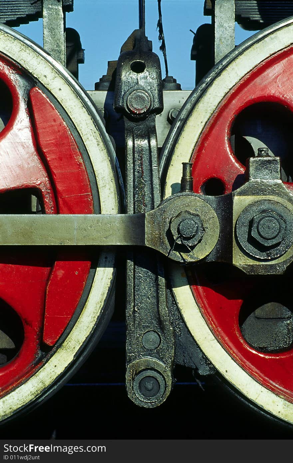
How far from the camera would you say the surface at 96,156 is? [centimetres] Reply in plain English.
The distance from the camera to the surface at 96,156 is 249.1 cm.
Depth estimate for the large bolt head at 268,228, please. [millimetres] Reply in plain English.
From the lens, the large bolt head at 268,228 is about 2340 mm away.
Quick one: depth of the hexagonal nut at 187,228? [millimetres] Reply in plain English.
The distance from the camera to the hexagonal nut at 187,228 is 2353 mm.
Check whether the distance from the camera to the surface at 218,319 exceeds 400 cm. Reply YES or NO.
NO
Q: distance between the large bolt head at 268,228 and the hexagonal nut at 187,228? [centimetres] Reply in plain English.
The distance separating the large bolt head at 268,228 and the hexagonal nut at 187,228 is roughly 25.6 cm.
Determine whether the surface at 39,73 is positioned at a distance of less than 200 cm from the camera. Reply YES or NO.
NO
